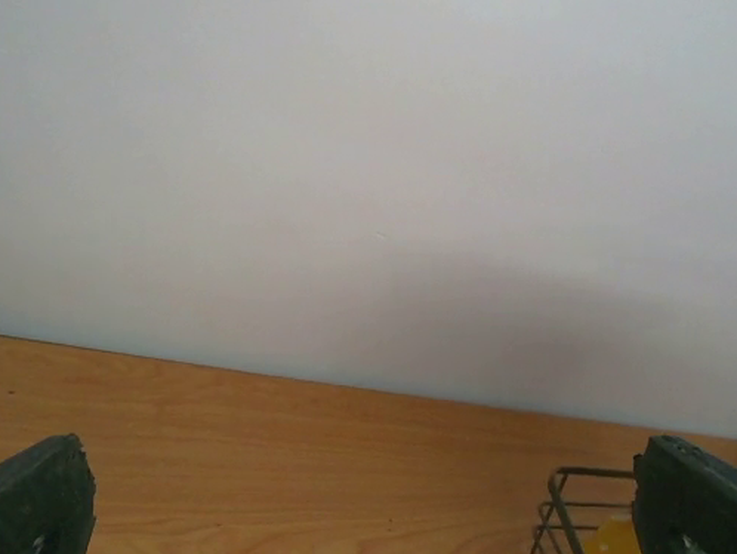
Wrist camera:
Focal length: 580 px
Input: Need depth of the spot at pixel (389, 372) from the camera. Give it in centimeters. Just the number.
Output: 68.2
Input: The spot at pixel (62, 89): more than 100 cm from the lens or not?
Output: No
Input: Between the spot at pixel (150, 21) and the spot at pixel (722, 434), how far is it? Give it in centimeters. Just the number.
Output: 95.0
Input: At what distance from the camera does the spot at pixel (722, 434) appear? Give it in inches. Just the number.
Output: 35.2
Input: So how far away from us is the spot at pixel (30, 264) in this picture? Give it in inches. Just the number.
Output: 20.4
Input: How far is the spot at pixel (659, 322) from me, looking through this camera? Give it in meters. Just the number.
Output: 0.723
